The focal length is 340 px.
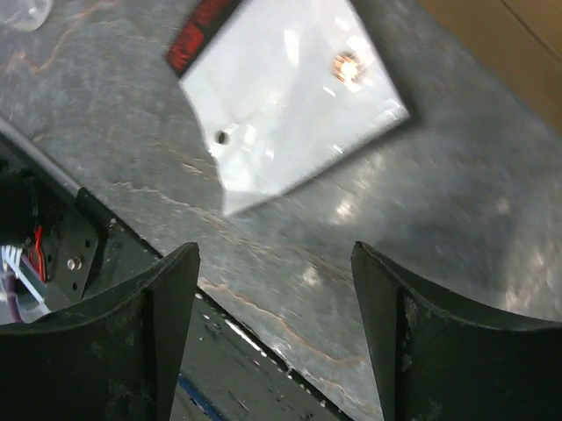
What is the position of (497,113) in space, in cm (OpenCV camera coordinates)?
(8.6, -3.9, 13.4)

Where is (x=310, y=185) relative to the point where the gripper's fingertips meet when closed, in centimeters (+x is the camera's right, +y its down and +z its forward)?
(1.8, -3.1, 2.6)

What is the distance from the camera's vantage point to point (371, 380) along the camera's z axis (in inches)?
6.49

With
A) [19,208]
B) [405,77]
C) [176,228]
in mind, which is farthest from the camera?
[19,208]

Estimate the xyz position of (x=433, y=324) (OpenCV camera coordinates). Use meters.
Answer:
(0.034, 0.025, 0.076)

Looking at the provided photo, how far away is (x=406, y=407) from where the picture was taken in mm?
92

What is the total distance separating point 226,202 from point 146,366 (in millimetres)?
119

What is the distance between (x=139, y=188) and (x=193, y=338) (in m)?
0.11

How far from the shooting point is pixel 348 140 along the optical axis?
0.15 m

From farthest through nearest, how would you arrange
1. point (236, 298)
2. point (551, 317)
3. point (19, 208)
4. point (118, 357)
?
point (19, 208), point (236, 298), point (551, 317), point (118, 357)

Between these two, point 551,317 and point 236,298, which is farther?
point 236,298

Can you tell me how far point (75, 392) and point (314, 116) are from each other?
0.434ft

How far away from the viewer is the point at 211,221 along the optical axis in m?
0.21

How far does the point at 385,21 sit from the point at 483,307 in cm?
13.1

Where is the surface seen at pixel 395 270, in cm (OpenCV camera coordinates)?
(3.8, 1.9, 11.1)

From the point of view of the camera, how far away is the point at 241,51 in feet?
0.59

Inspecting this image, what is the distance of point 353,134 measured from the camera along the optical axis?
145 millimetres

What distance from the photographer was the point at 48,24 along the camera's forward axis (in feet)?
0.94

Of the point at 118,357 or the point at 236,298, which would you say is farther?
the point at 236,298

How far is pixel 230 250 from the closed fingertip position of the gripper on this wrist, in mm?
60

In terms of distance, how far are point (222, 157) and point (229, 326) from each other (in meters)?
0.10

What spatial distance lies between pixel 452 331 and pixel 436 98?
11.1 cm

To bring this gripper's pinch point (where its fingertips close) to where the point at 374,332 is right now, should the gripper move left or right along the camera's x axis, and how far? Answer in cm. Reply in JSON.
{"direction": "right", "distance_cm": 3.6}

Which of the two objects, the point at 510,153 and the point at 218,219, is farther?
the point at 218,219

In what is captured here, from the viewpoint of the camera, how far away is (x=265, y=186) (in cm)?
18.1

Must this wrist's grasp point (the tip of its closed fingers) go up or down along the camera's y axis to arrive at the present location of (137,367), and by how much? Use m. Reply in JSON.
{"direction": "down", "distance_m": 0.022}

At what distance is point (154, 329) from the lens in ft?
0.33
